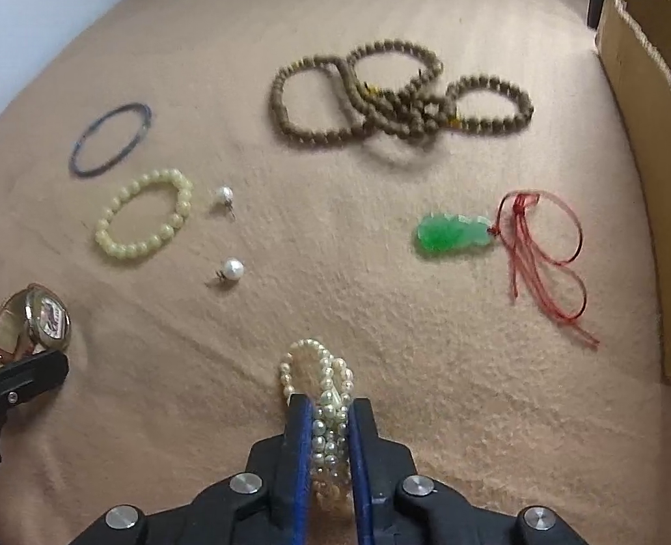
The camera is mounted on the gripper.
The camera is separated from the spot at pixel (63, 465) by 138 millimetres.
Relative to the camera, the spot at pixel (593, 509) sits at a depth of 101 millimetres.
In this image, the depth of the spot at pixel (213, 532) is roughly 58 millimetres.
